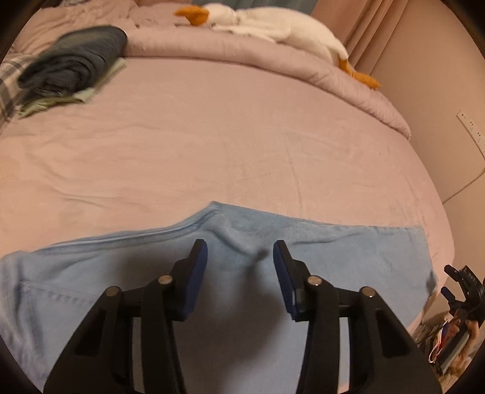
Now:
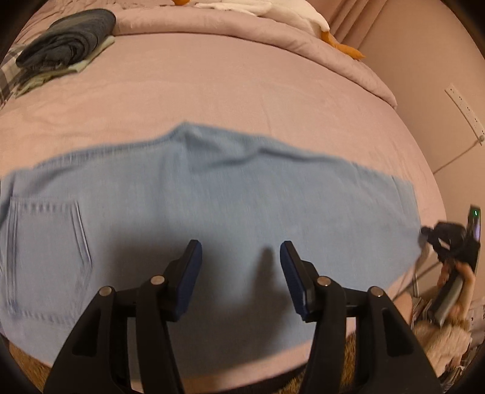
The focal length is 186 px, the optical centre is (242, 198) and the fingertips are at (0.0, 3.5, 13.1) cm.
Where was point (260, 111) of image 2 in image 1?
[289, 176]
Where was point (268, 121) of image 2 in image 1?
[297, 189]
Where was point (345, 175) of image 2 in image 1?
[366, 243]
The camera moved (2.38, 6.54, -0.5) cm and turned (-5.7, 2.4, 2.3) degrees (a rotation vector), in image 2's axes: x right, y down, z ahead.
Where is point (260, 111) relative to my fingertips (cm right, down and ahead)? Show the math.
Match in image 1: (289, 176)
Lens distortion: too large to triangulate
Depth ≈ 23.3 cm
Right of the camera ≈ 2.5 cm
Down from the camera ≈ -11.8 cm
Offset = (right, down, depth) - fingertips = (2.5, -11.8, 23.3) - (0.0, 3.5, 13.1) = (2.5, -15.3, 10.2) cm
Is that point where the fingertips would close? no
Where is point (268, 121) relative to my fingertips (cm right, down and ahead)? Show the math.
Match in image 1: (297, 189)
Lens distortion: too large to triangulate
Depth ≈ 22.7 cm
Right of the camera ≈ 3.4 cm
Down from the camera ≈ -10.1 cm
Offset = (right, down, depth) - fingertips = (3.4, -10.1, 22.7) - (0.0, 3.5, 13.1) = (3.4, -13.6, 9.6) cm
Is that point where the fingertips would close? no
